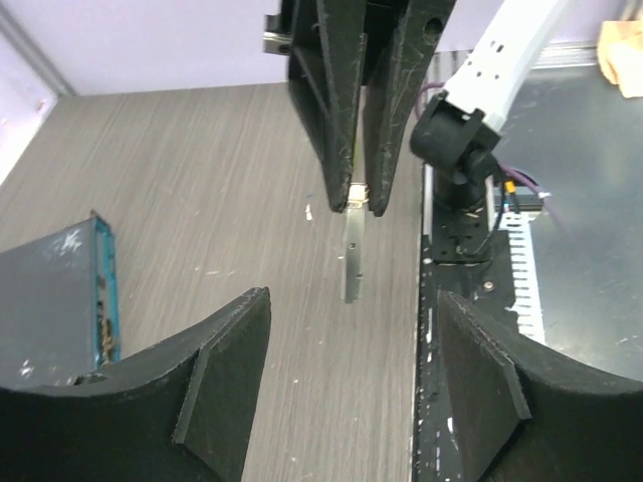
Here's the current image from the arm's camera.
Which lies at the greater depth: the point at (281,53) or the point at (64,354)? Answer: point at (64,354)
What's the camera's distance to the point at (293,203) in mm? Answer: 613
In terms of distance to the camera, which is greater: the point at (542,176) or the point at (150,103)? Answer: point at (150,103)
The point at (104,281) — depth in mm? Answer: 581
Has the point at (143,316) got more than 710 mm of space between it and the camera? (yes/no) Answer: No.
